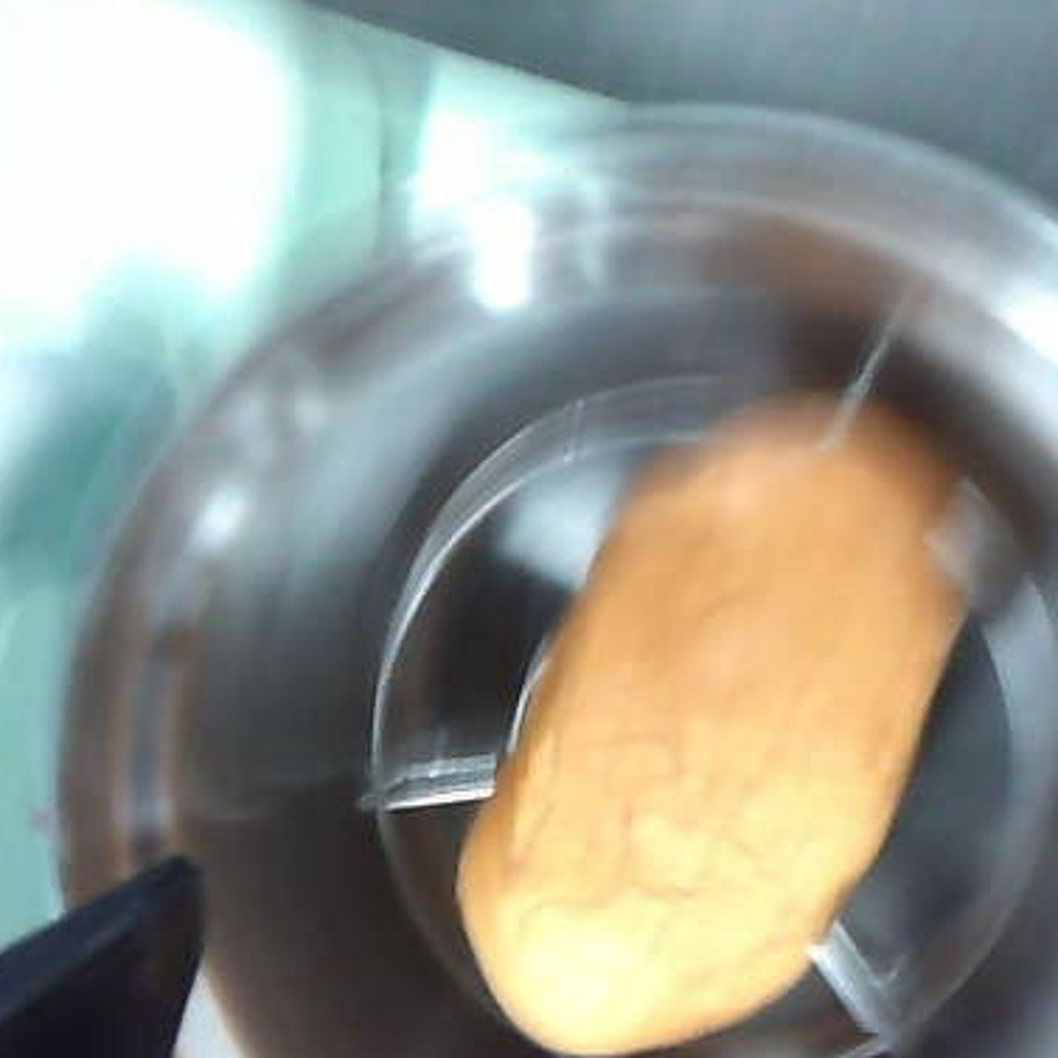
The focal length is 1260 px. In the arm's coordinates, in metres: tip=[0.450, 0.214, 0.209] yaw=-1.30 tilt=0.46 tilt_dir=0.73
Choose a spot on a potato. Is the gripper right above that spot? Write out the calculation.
Potato: at (697, 792)
Spot straight below the gripper: (749, 807)
Gap right in the image ≈ -0.008 m
Gap up in the image ≈ 0.001 m
Image right, in the arm's axes = (cos(yaw), sin(yaw)) = (cos(-1.30), sin(-1.30)) = (0.267, -0.964)
Image up, in the arm's axes = (-sin(yaw), cos(yaw)) = (0.964, 0.267)
Move = gap right × image right + gap up × image up = -0.008 × (0.267, -0.964) + 0.001 × (0.964, 0.267) = (-0.001, 0.008) m
Goal = tip + move = (0.450, 0.214) + (-0.001, 0.008) = (0.449, 0.222) m
Length of the move = √((-0.001)² + 0.008²) = 0.008 m
Lined up (within 0.02 m)? 0.008 < 0.02, so yes
